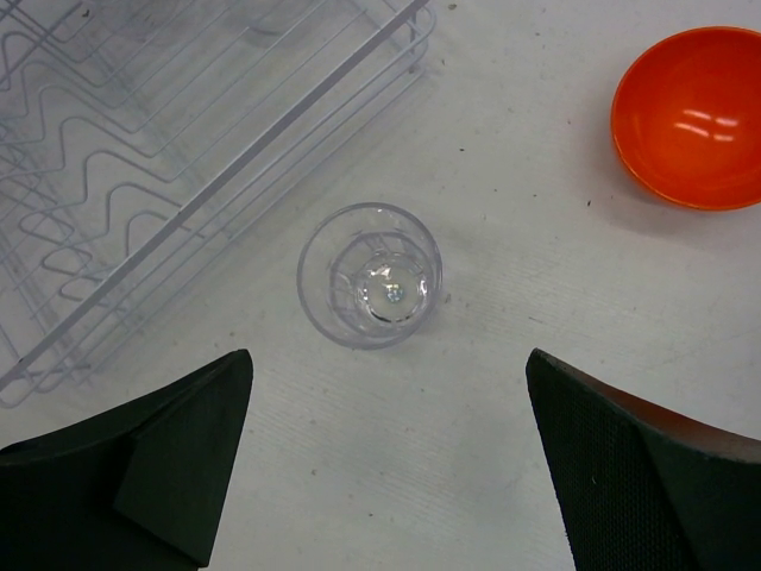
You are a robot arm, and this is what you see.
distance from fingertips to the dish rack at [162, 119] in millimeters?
approx. 357 mm
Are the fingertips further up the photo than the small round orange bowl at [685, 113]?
nope
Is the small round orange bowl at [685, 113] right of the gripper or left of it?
right
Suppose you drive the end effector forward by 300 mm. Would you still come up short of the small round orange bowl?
nope
